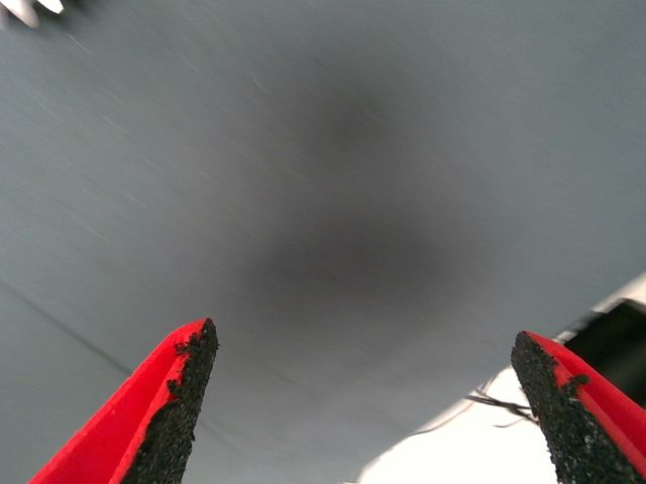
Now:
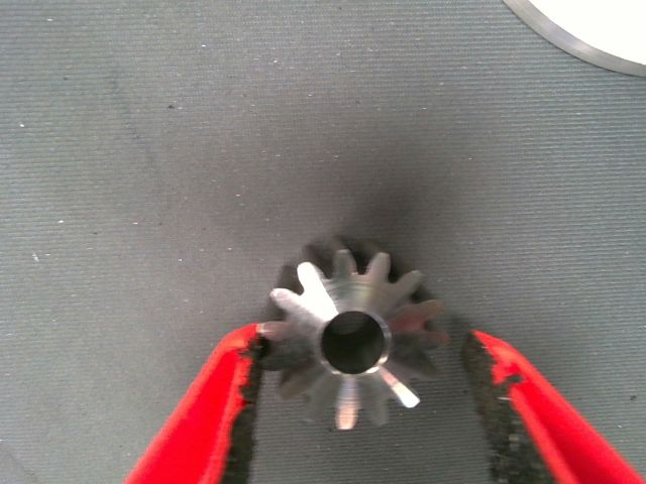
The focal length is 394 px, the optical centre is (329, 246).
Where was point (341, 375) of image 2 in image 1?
out of view
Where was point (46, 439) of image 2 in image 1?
out of view
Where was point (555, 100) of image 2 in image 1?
out of view
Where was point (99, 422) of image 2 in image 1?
out of view
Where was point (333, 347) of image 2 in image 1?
moved
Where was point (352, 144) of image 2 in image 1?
out of view
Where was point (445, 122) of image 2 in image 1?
out of view
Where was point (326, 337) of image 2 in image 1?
moved
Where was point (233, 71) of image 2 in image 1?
out of view
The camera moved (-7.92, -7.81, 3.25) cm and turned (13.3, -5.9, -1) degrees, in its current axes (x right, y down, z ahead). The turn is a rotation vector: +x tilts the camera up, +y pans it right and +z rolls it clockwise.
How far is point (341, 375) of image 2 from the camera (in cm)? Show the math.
In image 1: out of view, so can't triangulate
Depth by eye ~ 8.2 cm
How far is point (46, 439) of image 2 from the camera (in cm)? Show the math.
In image 1: out of view, so can't triangulate
Depth by eye ~ 11.2 cm
